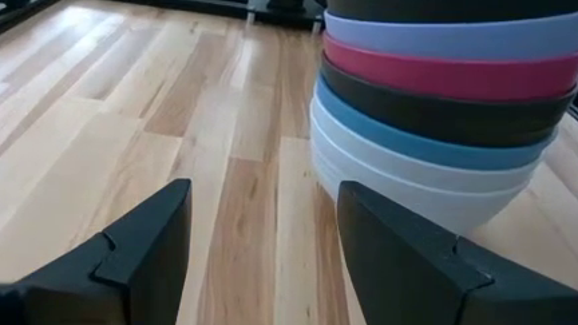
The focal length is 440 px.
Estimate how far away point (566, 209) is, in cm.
36.6
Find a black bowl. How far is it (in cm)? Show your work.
Location: (478, 123)
Edge pixels: (334, 93), (560, 120)
Size in the image = √((560 − 334)² + (120 − 93)²) = 228 px
True size ≈ 11.7 cm
Distance from the camera = focal length × true size ÷ size in the image = 440 × 11.7 ÷ 228 = 22.6 cm
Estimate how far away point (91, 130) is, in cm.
38.7
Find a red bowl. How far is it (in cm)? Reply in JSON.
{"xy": [448, 78], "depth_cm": 20.8}
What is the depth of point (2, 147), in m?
0.351
